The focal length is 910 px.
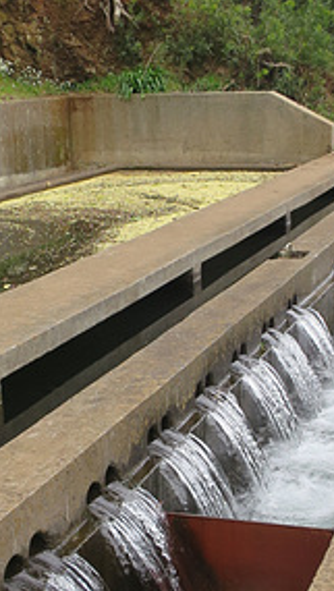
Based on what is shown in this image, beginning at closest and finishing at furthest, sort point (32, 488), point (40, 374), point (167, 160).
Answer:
point (32, 488)
point (40, 374)
point (167, 160)

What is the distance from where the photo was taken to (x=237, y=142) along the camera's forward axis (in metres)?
15.0

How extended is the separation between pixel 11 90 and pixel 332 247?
8.48m

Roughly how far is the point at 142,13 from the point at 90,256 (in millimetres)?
11074

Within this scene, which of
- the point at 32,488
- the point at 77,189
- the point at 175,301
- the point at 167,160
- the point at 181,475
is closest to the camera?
the point at 32,488

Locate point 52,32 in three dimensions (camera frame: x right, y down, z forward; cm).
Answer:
(-205, -472, 1692)

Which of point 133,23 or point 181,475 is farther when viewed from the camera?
point 133,23

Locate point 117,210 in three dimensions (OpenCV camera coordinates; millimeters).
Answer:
(-556, -946, 10358)

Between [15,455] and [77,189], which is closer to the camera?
[15,455]

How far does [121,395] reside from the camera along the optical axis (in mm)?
4681

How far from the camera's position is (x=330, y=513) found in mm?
5090

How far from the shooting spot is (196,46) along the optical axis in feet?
57.0

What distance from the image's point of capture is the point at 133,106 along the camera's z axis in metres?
15.0

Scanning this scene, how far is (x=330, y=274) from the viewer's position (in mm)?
8441

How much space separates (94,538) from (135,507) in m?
0.34

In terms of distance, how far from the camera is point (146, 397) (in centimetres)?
464

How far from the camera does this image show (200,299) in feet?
24.7

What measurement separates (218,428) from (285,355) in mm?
1452

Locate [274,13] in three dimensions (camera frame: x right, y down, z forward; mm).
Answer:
(2134, -5517, 18302)

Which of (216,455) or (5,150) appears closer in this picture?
(216,455)

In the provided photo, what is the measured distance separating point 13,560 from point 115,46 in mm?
14867

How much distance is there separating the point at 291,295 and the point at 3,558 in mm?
4288

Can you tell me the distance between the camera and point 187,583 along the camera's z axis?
4196mm
